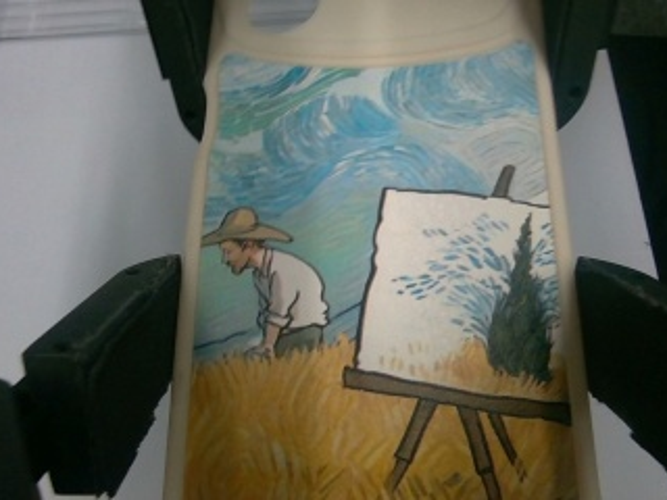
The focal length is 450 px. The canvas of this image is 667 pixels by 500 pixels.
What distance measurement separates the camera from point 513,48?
0.309 feet

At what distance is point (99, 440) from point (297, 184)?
0.171ft

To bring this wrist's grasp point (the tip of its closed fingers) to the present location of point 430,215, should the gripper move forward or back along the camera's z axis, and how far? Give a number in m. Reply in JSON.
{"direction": "back", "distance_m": 0.029}

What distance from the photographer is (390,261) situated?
0.082 meters

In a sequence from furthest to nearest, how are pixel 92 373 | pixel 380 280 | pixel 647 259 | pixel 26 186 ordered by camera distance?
pixel 26 186 → pixel 647 259 → pixel 380 280 → pixel 92 373

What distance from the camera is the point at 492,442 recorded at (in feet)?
0.242

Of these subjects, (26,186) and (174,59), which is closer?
(174,59)

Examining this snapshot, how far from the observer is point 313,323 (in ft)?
0.259

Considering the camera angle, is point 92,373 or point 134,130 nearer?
point 92,373

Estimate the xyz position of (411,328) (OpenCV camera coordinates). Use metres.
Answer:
(0.014, 0.014, 0.079)

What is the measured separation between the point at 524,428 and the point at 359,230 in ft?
0.143

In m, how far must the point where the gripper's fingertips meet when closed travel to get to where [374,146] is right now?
0.038

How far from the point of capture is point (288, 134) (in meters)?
0.089

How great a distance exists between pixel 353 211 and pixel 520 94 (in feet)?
0.140

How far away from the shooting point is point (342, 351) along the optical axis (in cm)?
7.8

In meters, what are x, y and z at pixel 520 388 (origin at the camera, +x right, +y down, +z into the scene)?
(0.032, 0.023, 0.076)

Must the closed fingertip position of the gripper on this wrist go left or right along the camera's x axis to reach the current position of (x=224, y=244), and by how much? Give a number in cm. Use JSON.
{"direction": "left", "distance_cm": 3.0}

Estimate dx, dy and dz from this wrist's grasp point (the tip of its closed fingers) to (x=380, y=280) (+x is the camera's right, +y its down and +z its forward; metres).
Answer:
(-0.002, -0.002, -0.032)

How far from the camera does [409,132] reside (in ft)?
0.293

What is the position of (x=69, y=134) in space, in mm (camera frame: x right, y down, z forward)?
(-160, -70, 273)

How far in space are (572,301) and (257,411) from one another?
0.195 ft

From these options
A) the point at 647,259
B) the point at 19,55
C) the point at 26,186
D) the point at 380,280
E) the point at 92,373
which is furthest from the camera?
the point at 19,55

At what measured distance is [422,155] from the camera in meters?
0.088

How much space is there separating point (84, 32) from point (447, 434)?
1.079 feet

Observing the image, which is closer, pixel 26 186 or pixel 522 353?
pixel 522 353

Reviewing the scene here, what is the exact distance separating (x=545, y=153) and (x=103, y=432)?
89 mm

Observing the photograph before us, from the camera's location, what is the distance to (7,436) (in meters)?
0.052
